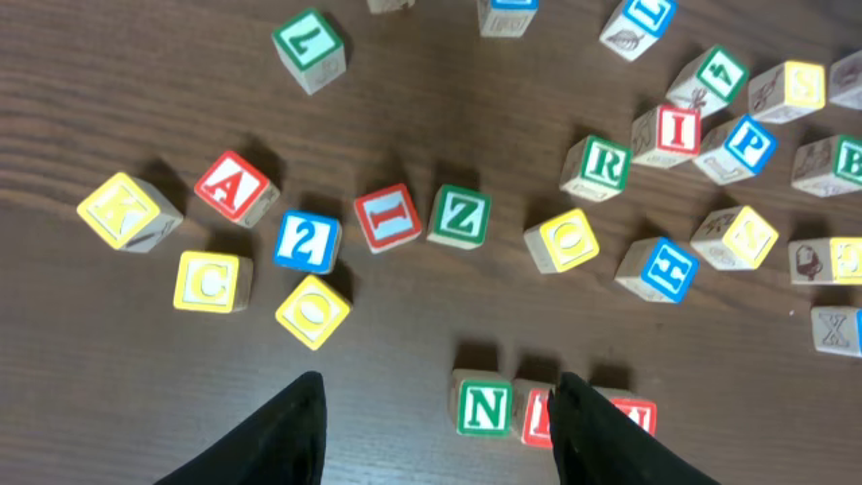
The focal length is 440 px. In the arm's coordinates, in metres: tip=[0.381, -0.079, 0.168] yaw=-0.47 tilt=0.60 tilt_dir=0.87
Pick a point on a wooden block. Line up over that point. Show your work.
Wooden block: pixel (313, 311)
Spot straight below the gripper: (387, 332)
Gap right in the picture ≈ -0.041 m
Gap up in the picture ≈ 0.013 m
Picture right, in the arm's axes = (cos(yaw), sin(yaw)) = (cos(-0.47), sin(-0.47)) = (0.892, -0.453)
Picture up, in the arm's axes = (-sin(yaw), cos(yaw)) = (0.453, 0.892)
Move = gap right × picture right + gap up × picture up = -0.041 × (0.892, -0.453) + 0.013 × (0.453, 0.892) = (-0.031, 0.030) m
New position = tip + move = (0.381, -0.079) + (-0.031, 0.030) = (0.350, -0.049) m
Length of the move = √((-0.031)² + 0.030²) = 0.043 m
Lined up to begin with (within 0.02 m)? 0.043 ≥ 0.02, so no
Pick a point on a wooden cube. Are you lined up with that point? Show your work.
Wooden cube: pixel (560, 240)
Spot straight below the gripper: (387, 332)
Gap right in the picture ≈ 0.098 m
Gap up in the picture ≈ 0.054 m
Picture right, in the arm's axes = (cos(yaw), sin(yaw)) = (cos(-0.47), sin(-0.47)) = (0.892, -0.453)
Picture up, in the arm's axes = (-sin(yaw), cos(yaw)) = (0.453, 0.892)
Move = gap right × picture right + gap up × picture up = 0.098 × (0.892, -0.453) + 0.054 × (0.453, 0.892) = (0.112, 0.004) m
New position = tip + move = (0.381, -0.079) + (0.112, 0.004) = (0.493, -0.075) m
Length of the move = √(0.112² + 0.004²) = 0.112 m
Lined up (within 0.02 m)? 0.112 ≥ 0.02, so no
